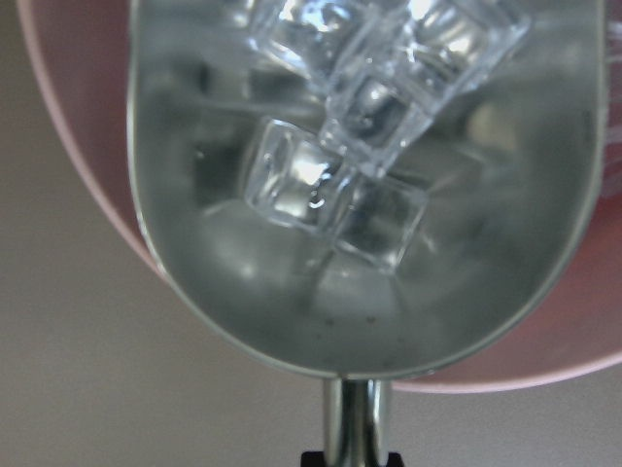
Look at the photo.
pixel column 238, row 170 z distance from camera (cm) ... 11.3
sensor-to-pixel column 459, row 35 distance (cm) ... 10.5
closest between pixel column 375, row 245 and pixel column 223, row 354 ... pixel column 375, row 245
pixel column 387, row 216 camera range (cm) ... 11.3
nearest to cam (pixel column 120, row 266|pixel column 370, row 271) ... pixel column 370, row 271
real distance pixel column 459, row 35 to pixel column 387, row 216 (cm) ... 4.5
